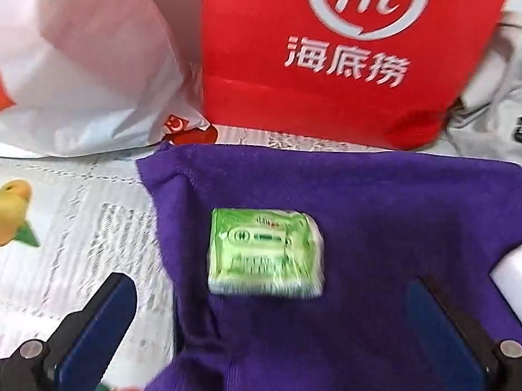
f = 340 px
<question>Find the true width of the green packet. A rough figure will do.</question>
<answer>7 cm</answer>
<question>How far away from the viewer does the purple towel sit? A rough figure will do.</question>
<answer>18 cm</answer>
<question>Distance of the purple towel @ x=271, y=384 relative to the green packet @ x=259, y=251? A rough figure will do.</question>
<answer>8 cm</answer>
